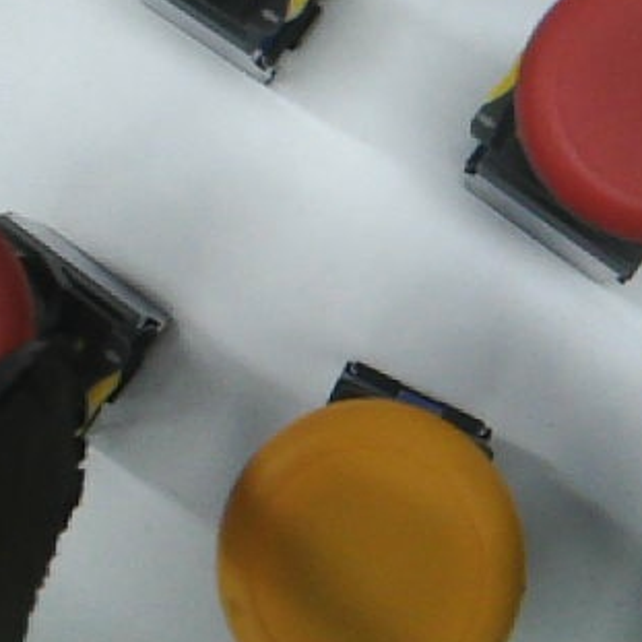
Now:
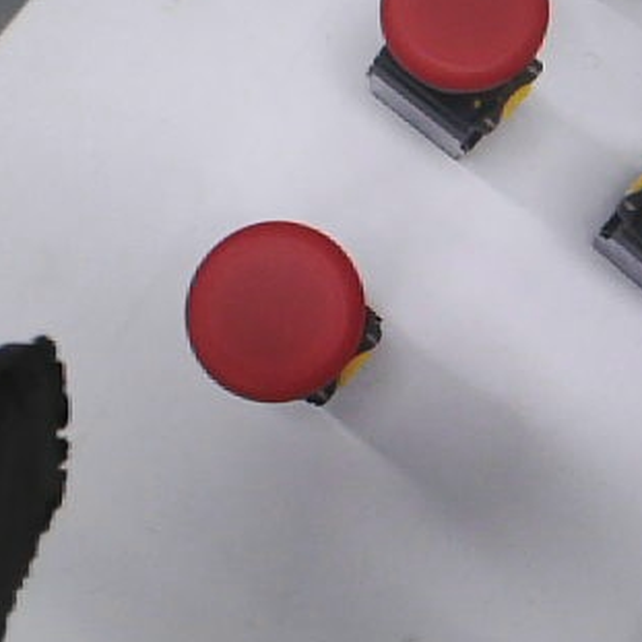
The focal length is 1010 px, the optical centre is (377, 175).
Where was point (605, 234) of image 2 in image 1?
[471, 169]
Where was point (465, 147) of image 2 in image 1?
[264, 63]
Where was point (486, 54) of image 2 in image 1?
out of view
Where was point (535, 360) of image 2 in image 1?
[395, 356]
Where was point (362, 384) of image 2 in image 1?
[154, 415]
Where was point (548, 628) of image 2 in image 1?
out of view
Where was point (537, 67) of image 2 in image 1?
out of view
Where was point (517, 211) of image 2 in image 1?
[356, 149]
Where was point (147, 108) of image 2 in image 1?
out of view
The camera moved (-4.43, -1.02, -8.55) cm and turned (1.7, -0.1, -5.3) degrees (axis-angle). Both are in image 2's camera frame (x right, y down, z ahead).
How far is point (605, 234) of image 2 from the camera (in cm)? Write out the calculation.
Same point in image 1: (471, 169)
Lens distortion: small
Corrected for the turn = (471, 169) rotated by (-1.7, 0.1, 5.3) degrees = (472, 208)
Parallax in x = 472 - 605 = -133 px
Pixels from centre = 472 - 377 = 95 px
Depth = (focal length * move right - pixels from centre * move ahead) / parallax = (1010 * (-4.43) - 95 * (-8.55)) / (-133) = (-4474.3 - (-812.25)) / (-133) = -3662.05 / (-133) = 27.5 cm
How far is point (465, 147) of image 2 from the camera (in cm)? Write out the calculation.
Same point in image 1: (264, 63)
Lens distortion: small
Corrected for the turn = (264, 63) rotated by (-1.7, 0.1, 5.3) degrees = (276, 83)
Parallax in x = 276 - 465 = -189 px
Pixels from centre = 276 - 377 = -101 px
Depth = (focal length * move right - pixels from centre * move ahead) / parallax = (1010 * (-4.43) - (-101) * (-8.55)) / (-189) = (-4474.3 - 863.55) / (-189) = -5337.85 / (-189) = 28.2 cm
